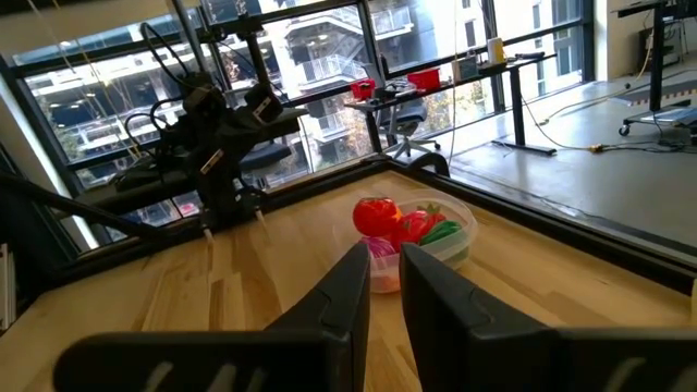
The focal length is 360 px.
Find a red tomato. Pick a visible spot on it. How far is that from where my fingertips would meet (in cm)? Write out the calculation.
Where the fingertips would meet: at (391, 259), depth ≈ 10.9 cm
Red tomato: at (376, 211), depth ≈ 42.8 cm
Forward = object depth − fingertip depth = 42.8 − 10.9 = 31.9 cm
Right of the fingertips ≈ 1.2 cm
Down from the fingertips ≈ -0.3 cm
Total distance = √(forward² + right² + down²) = √(31.9² + 1.2² + (-0.3)²) = 31.9 cm
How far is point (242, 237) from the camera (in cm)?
65.5
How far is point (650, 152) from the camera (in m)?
2.606
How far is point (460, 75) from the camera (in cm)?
270.2
